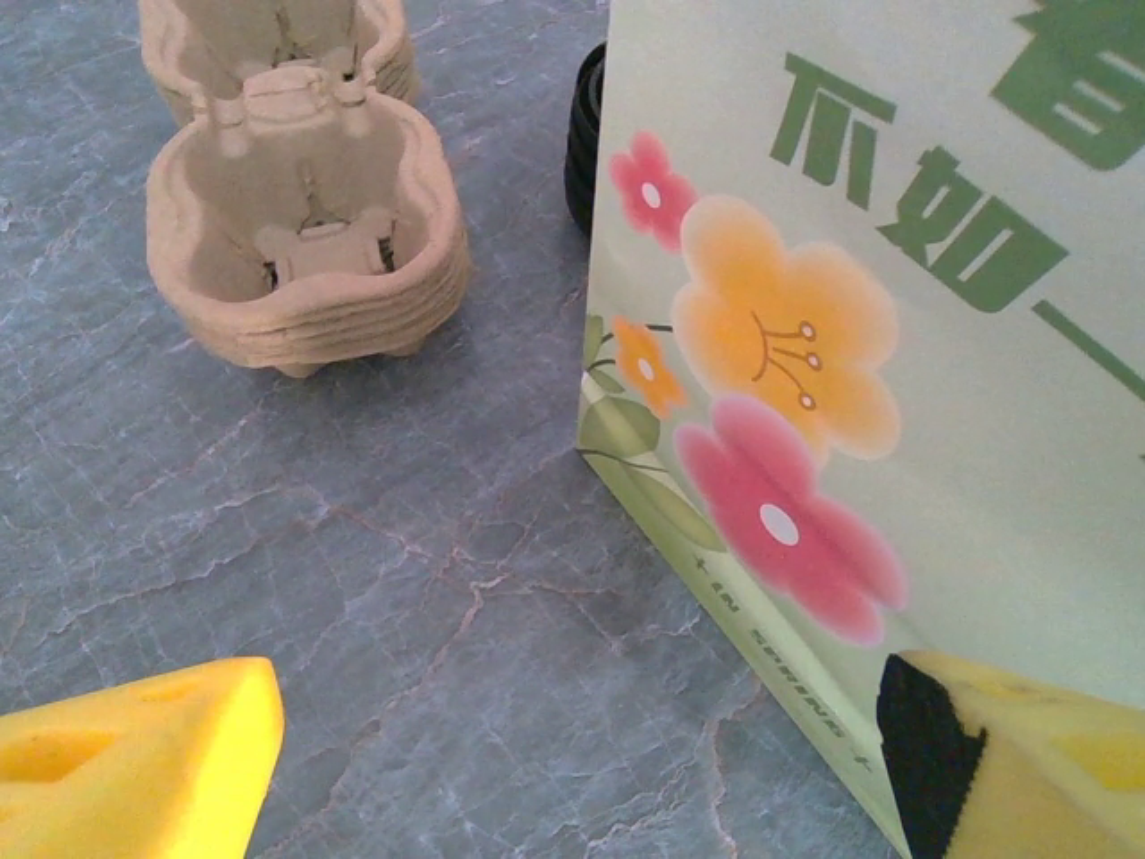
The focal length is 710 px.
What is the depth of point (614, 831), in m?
0.221
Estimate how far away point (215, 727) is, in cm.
8.1
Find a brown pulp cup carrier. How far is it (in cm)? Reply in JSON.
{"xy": [308, 249], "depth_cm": 28.7}
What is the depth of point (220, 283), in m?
0.246
